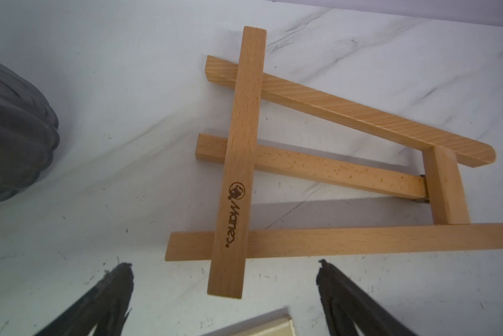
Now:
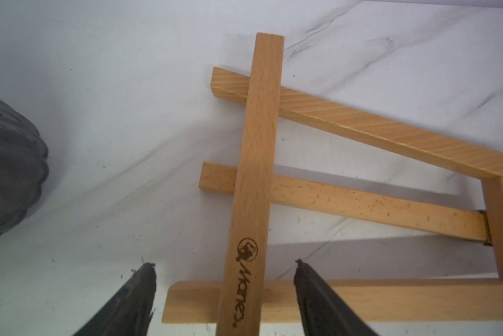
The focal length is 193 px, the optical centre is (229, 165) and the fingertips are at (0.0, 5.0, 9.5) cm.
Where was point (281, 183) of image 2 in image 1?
[265, 152]
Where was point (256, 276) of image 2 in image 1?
[244, 211]
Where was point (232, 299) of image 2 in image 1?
[225, 227]
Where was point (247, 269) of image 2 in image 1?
[237, 205]
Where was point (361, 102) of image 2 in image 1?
[331, 90]
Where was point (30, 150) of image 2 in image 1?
[45, 118]
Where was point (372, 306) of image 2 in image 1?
[336, 243]
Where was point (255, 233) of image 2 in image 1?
[243, 179]
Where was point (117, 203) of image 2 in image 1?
[122, 169]
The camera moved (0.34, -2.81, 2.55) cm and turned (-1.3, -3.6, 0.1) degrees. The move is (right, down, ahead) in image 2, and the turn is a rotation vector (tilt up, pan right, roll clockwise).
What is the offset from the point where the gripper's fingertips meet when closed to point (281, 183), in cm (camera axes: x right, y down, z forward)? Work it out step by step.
Match in image 1: (265, 152)
Lens distortion: small
Corrected for the turn = (265, 152) rotated by (1.3, 3.6, -0.1) degrees = (278, 147)
Parallax in y = 147 − 183 = -36 px
Pixels from centre = 147 − 165 = -18 px
Depth = (focal length × move down − pixels from centre × move ahead) ÷ parallax = (193 × (-2.81) − (-18) × 2.55) ÷ (-36) = (-542.33 − (-45.9)) ÷ (-36) = -496.43 ÷ (-36) = 13.8 cm
Right of the camera = (x − centre x) × depth ÷ focal length = (281 − 229) × 13.8 ÷ 193 = 3.7 cm
Down from the camera = (y − centre y) × depth ÷ focal length = (183 − 165) × 13.8 ÷ 193 = 1.3 cm
From the fingertips = (right, down, depth) − fingertips = (3.7, 1.3, 13.8) − (0.0, 5.0, 9.5) = (3.7, -3.7, 4.3) cm
Is that point where the fingertips would close? no
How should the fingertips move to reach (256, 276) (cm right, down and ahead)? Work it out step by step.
Match in image 1: (244, 211)
Lens distortion: small
Corrected for the turn = (244, 211) rotated by (1.3, 3.6, -0.1) degrees = (256, 207)
Parallax in y = 207 − 276 = -69 px
Pixels from centre = 207 − 165 = 42 px
Depth = (focal length × move down − pixels from centre × move ahead) ÷ parallax = (193 × (-2.81) − 42 × 2.55) ÷ (-69) = (-542.33 − 107.1) ÷ (-69) = -649.43 ÷ (-69) = 9.4 cm
Right of the camera ≈ 1.4 cm
Down from the camera ≈ 5.1 cm
From the fingertips = (right, down, depth) − fingertips = (1.4, 5.1, 9.4) − (0.0, 5.0, 9.5) = (1.4, 0.1, -0.1) cm
Is that point where the fingertips would close? yes
